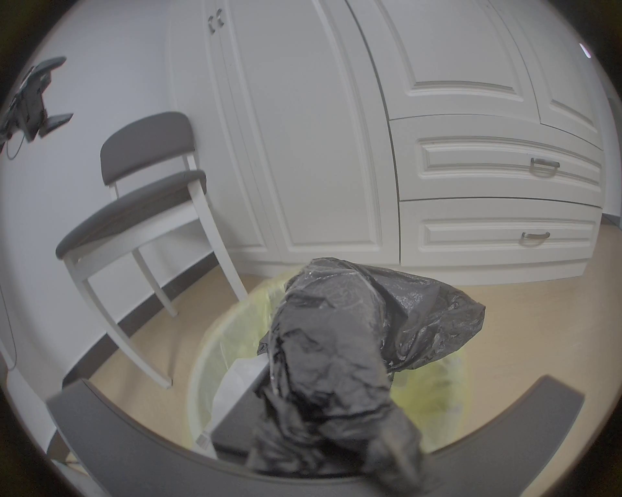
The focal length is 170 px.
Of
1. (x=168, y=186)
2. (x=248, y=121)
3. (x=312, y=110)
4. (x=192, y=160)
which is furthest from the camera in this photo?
(x=192, y=160)

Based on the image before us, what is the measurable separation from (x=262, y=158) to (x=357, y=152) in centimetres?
27.0

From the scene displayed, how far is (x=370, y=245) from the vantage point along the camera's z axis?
450 mm

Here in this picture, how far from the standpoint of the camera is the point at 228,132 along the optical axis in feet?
1.448

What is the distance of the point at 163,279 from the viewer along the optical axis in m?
0.680

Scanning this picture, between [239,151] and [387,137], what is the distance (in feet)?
1.408

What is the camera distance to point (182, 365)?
1.169 feet

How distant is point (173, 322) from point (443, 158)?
103.0 cm

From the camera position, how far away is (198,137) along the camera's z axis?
49.1cm

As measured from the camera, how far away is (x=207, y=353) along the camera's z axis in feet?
0.429

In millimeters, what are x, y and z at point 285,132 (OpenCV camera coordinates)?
(-67, -305, 383)

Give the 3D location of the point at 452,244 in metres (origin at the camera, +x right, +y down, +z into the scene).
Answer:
(0.357, -0.012, 0.346)

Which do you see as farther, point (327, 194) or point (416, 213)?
point (327, 194)

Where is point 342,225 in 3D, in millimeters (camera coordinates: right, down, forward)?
(89, -64, 454)

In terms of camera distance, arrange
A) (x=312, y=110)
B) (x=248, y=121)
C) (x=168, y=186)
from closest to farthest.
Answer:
(x=168, y=186), (x=312, y=110), (x=248, y=121)

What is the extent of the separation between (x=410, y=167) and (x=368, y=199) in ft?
0.401

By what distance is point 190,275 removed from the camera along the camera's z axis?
0.804m

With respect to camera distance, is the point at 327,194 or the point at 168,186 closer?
the point at 168,186

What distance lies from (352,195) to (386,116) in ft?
0.652

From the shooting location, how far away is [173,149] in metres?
0.449

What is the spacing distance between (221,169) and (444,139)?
0.662 metres

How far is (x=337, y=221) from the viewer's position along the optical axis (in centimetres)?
45.3

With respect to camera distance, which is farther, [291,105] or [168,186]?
[291,105]
